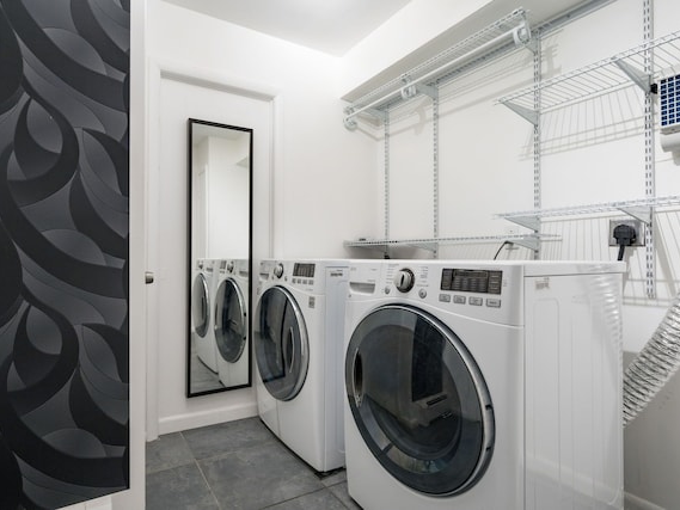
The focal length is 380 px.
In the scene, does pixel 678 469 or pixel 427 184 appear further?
pixel 427 184

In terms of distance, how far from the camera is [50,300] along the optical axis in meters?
0.59

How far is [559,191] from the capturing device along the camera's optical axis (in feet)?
5.94

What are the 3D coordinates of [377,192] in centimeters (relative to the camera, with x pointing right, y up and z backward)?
(30, 50, -303)

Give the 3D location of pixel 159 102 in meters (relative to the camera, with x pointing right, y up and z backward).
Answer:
(-1.07, 0.91, -2.25)

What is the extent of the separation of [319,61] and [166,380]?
2.42 meters

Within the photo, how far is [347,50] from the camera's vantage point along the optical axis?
9.09 ft

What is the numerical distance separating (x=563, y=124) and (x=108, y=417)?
2073mm

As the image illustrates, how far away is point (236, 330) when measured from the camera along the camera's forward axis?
8.12 feet

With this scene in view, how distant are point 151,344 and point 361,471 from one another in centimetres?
142

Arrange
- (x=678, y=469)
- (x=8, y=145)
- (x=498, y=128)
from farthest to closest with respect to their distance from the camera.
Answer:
(x=498, y=128) → (x=678, y=469) → (x=8, y=145)

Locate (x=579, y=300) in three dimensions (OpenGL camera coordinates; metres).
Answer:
(0.74, -0.14, -1.17)

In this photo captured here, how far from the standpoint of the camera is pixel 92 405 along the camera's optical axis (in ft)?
2.04

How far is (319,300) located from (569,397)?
1.08 metres

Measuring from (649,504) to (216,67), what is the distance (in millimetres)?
3104

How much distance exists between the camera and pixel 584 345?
1.19m

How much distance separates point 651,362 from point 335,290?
1249 millimetres

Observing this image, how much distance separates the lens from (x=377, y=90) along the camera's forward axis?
257 centimetres

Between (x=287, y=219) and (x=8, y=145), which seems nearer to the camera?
(x=8, y=145)

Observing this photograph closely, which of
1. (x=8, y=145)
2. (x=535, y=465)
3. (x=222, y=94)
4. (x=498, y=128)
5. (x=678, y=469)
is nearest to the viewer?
(x=8, y=145)

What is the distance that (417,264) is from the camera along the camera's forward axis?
129 centimetres

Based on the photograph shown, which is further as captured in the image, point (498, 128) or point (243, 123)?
point (243, 123)

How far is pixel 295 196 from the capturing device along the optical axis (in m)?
2.69
